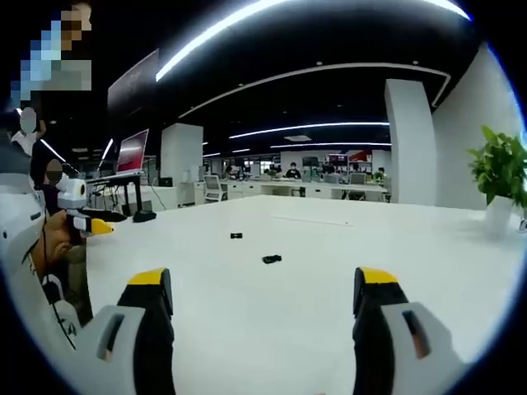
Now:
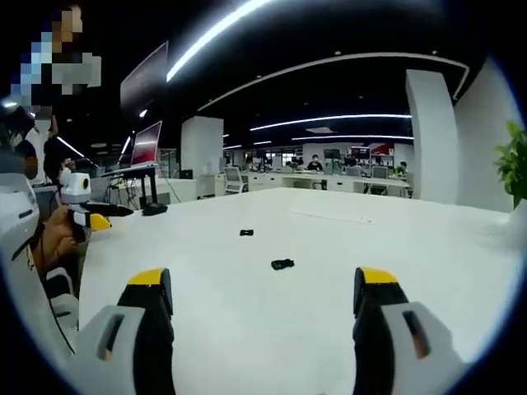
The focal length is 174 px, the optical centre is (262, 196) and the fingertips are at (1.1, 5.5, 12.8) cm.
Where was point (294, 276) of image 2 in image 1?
[286, 277]
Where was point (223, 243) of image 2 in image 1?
[215, 246]
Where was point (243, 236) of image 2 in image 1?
[233, 239]
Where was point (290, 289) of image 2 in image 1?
[282, 289]
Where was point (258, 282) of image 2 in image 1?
[250, 283]
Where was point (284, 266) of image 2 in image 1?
[274, 264]
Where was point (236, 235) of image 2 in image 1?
[227, 239]
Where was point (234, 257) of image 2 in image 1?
[226, 259]
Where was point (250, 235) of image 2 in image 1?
[240, 238]
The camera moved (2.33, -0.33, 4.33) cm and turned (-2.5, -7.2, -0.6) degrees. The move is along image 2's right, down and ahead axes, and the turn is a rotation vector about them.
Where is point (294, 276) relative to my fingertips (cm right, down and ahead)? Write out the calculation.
Same point in image 1: (286, 277)
Lens distortion: too large to triangulate
Estimated depth: about 21.7 cm
Right of the camera: about 4.3 cm
Down from the camera: about 10.9 cm
Offset = (right, down, depth) - fingertips = (4.3, 10.9, 21.7) - (1.1, 5.5, 12.8) = (3.2, 5.4, 8.9) cm
Between the fingers? no
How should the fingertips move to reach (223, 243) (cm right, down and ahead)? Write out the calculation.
Same point in image 1: (215, 246)
Lens distortion: too large to triangulate
Estimated depth: about 32.6 cm
Right of the camera: about -7.7 cm
Down from the camera: about 9.2 cm
Offset = (right, down, depth) - fingertips = (-7.7, 9.2, 32.6) - (1.1, 5.5, 12.8) = (-8.8, 3.7, 19.8) cm
Between the fingers? no
